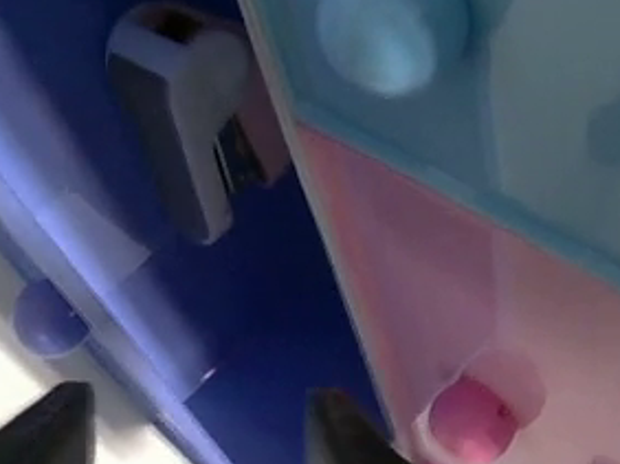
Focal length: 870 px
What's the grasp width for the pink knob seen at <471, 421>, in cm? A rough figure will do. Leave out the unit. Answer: 2
